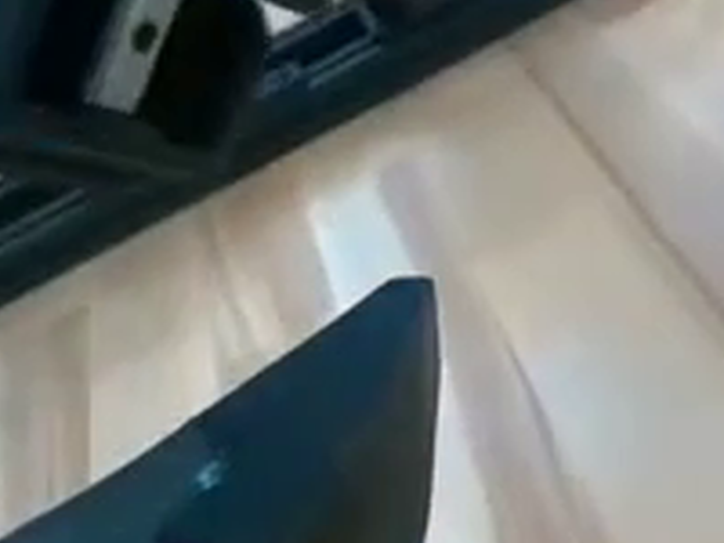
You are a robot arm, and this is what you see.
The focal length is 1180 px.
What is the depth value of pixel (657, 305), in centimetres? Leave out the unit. 32.4
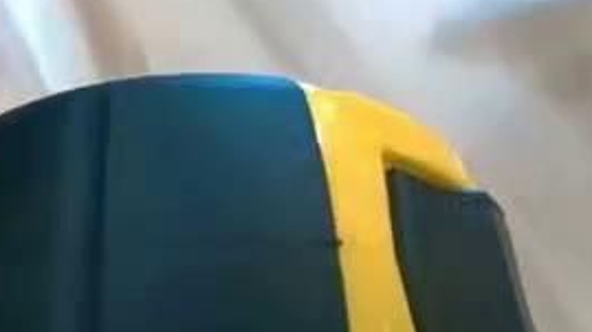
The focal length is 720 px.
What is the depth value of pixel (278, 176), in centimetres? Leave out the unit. 7.4
